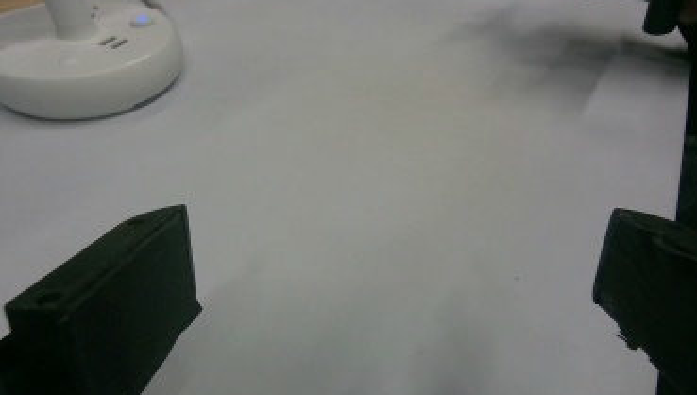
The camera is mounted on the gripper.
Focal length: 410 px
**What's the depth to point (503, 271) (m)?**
0.190 metres

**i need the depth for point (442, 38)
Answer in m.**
0.372 metres

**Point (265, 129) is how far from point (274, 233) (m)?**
0.085 metres

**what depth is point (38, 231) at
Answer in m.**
0.189 metres

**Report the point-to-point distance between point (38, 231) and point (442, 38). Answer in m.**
0.333 metres

